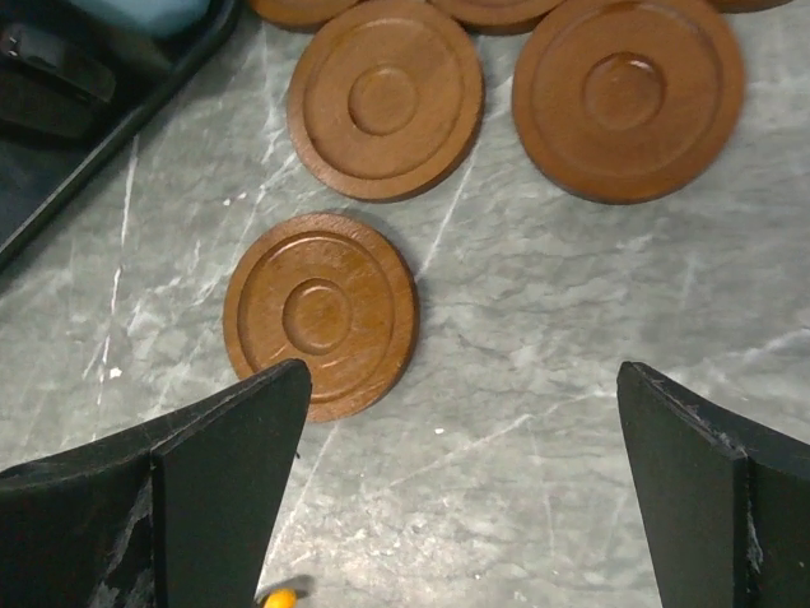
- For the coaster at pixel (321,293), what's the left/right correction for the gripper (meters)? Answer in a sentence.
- Laterally, the coaster at pixel (321,293) lies away from the gripper tips by 0.081 meters to the left.
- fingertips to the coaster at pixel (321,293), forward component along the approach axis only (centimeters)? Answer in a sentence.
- For the fingertips to be even with the coaster at pixel (321,293), the arm must advance 11.0 centimeters.
